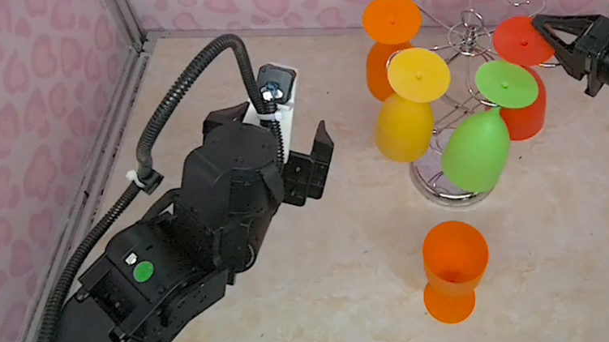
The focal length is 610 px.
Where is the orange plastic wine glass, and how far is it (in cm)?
(456, 260), 75.7 cm
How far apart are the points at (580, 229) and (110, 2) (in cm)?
95.2
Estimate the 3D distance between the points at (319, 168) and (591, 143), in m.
0.615
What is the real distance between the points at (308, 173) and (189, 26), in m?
0.775
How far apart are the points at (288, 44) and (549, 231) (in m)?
0.611
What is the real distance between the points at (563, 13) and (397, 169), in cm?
49.8
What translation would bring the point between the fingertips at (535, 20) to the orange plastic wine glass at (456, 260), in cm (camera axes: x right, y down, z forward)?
-9.4, 29.7, 2.2
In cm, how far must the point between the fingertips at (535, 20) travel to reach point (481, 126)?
14.4
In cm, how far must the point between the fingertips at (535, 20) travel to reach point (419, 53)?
14.7
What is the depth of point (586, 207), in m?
0.984
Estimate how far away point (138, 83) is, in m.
1.177
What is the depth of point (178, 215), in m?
0.485
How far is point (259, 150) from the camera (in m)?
0.474
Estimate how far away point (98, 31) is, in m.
1.136
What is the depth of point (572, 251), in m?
0.934
